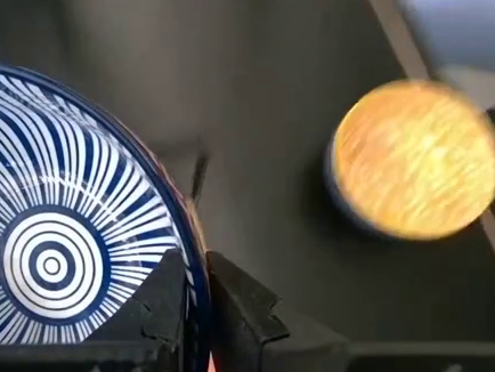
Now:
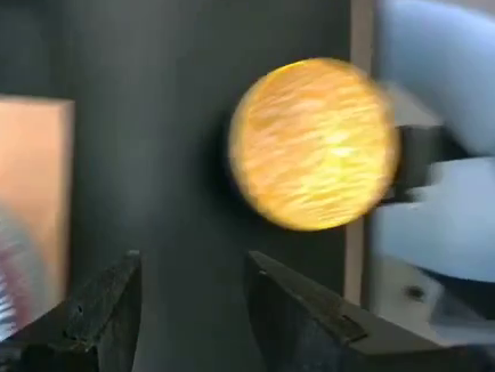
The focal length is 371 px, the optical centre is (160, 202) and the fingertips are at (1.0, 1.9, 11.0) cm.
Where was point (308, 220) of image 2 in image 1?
[438, 226]
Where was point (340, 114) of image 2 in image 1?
[420, 122]
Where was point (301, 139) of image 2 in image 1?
[392, 157]
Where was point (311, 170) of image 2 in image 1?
[414, 181]
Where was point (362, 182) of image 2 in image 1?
[472, 173]
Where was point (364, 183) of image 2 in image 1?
[476, 173]
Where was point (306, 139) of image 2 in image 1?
[397, 155]
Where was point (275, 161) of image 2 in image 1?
[377, 184]
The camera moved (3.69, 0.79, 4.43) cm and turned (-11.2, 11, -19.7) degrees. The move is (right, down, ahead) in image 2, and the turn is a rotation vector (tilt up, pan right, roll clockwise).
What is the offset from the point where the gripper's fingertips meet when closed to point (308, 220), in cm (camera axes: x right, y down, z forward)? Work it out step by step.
Same point in image 1: (438, 226)
Lens distortion: small, but the point shifts too little to triangulate reliably
Estimated depth: about 26.8 cm
Right of the camera = (x - centre x) * depth / focal length = (308 - 160) * 26.8 / 371 = 10.7 cm
Down from the camera = (y - centre y) * depth / focal length = (220 - 202) * 26.8 / 371 = 1.3 cm
From the fingertips = (right, down, depth) - fingertips = (10.7, 1.3, 26.8) - (1.0, 1.9, 11.0) = (9.7, -0.6, 15.8) cm
Between the fingers? no
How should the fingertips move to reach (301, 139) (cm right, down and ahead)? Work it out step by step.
Same point in image 1: (392, 157)
Lens distortion: small, but the point shifts too little to triangulate reliably
Estimated depth: about 30.9 cm
Right of the camera = (x - centre x) * depth / focal length = (301 - 160) * 30.9 / 371 = 11.7 cm
Down from the camera = (y - centre y) * depth / focal length = (139 - 202) * 30.9 / 371 = -5.2 cm
From the fingertips = (right, down, depth) - fingertips = (11.7, -5.2, 30.9) - (1.0, 1.9, 11.0) = (10.7, -7.1, 19.9) cm
Between the fingers? no
